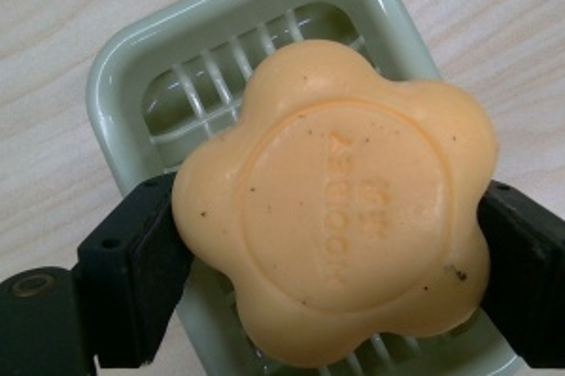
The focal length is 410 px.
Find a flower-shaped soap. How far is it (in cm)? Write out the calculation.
Pixel: (327, 193)
Endpoints: (322, 365), (343, 48)
Span in the image = sqrt((343 - 322)**2 + (365 - 48)**2) = 318 px
Physical span ~ 6.0 cm
Distance = focal length * physical span / span in the image = 410 * 6.0 / 318 = 7.7 cm
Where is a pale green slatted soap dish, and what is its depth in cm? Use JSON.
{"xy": [174, 65], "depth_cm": 11.4}
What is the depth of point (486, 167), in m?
0.081
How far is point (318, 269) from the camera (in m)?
0.074
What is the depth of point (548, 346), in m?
0.073
